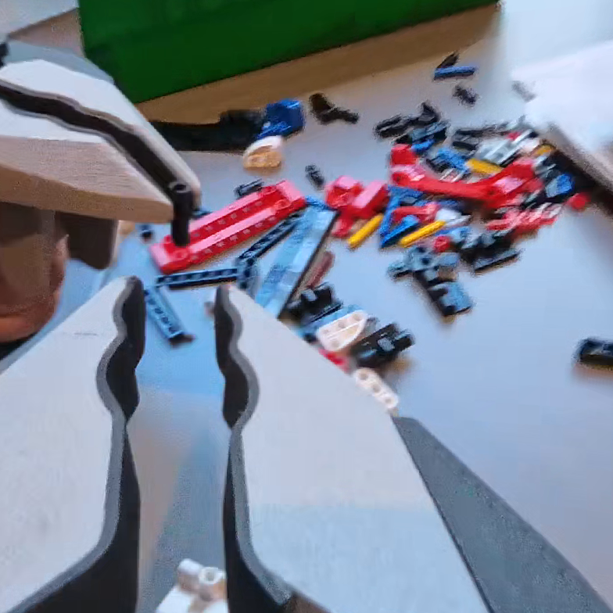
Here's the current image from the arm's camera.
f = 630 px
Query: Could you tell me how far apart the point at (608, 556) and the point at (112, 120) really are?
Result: 21.5 cm
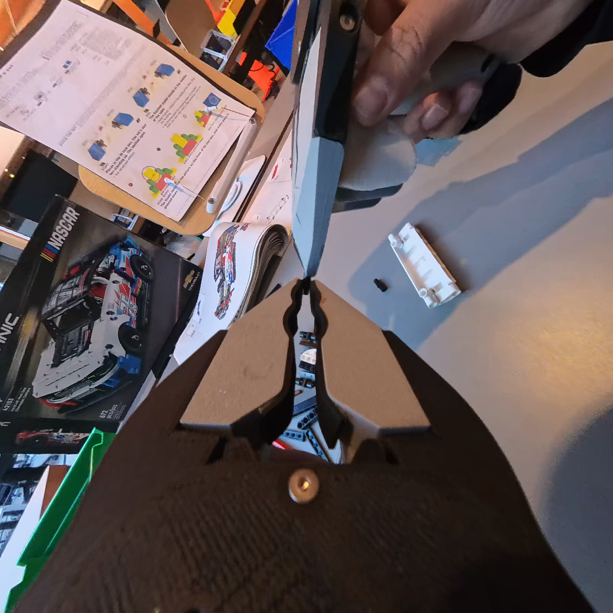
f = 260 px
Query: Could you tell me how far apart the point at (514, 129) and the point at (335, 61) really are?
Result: 21.5 cm
